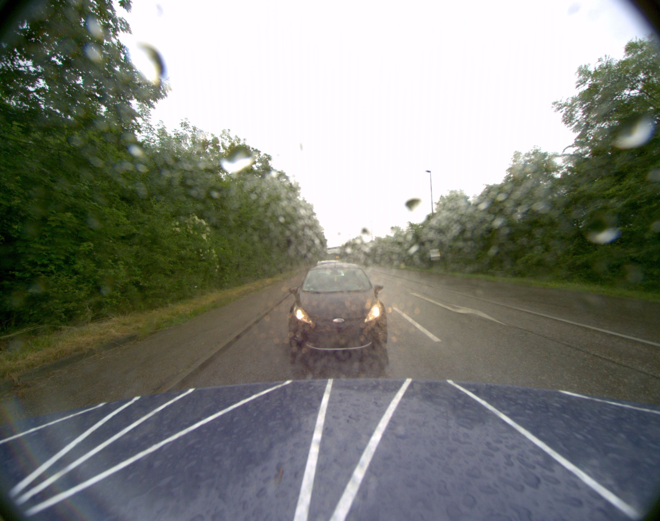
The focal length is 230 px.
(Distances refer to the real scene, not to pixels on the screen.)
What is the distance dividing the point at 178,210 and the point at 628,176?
641 inches

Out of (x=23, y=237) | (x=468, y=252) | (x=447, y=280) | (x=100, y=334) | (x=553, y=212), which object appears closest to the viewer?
(x=23, y=237)

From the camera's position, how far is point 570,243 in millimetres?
11063

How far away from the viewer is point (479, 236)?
1755cm

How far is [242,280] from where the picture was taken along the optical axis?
13.9 meters

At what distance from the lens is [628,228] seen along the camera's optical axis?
28.3ft

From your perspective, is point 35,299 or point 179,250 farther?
point 179,250

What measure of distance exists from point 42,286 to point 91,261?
99cm

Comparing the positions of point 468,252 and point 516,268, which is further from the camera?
point 468,252

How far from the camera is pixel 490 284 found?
41.1 feet

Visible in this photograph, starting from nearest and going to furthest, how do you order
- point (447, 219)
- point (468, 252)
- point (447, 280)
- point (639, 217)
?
point (639, 217)
point (447, 280)
point (447, 219)
point (468, 252)

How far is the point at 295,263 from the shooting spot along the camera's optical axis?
31045 mm

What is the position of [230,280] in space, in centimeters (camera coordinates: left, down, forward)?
(527, 94, 1212)

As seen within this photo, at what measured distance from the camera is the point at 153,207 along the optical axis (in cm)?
803

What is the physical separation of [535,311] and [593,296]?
382 centimetres

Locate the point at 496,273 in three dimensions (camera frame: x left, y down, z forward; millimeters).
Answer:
(-10427, 636, 14641)

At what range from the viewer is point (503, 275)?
1407 centimetres

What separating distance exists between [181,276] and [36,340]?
13.5ft

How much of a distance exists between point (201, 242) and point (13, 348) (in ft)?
19.5

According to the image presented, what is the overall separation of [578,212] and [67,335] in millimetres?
18639

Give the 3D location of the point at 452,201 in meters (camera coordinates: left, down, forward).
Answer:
(-10.12, -5.17, 19.39)

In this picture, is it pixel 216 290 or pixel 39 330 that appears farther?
pixel 216 290

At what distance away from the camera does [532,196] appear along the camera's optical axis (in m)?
14.9
